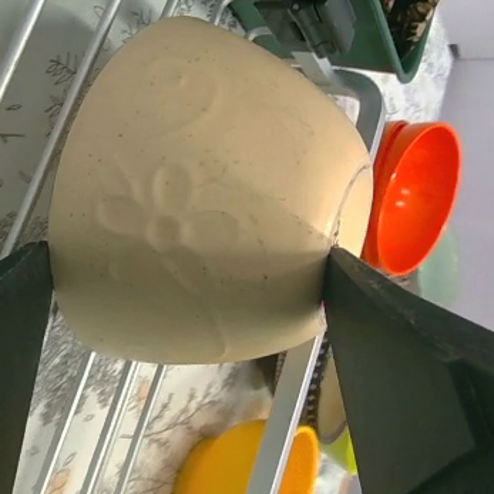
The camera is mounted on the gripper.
Is the breadth of the beige bowl near x=212, y=177 smaller than 13 centimeters? True or false?
true

How much distance lies between the yellow bowl near x=212, y=479 and the red bowl near x=434, y=167, point to point, in centimetres? Tell me briefly.
About 27.1 centimeters apart.

Camera-wise, the red bowl near x=434, y=167 or the yellow bowl near x=212, y=479, which is closer? Tell me briefly.
Pretty sure it's the yellow bowl.

Estimate the distance from the camera to the beige bowl near x=212, y=177. (in centimetres) Tell me briefly.
Roughly 13.0 centimeters.

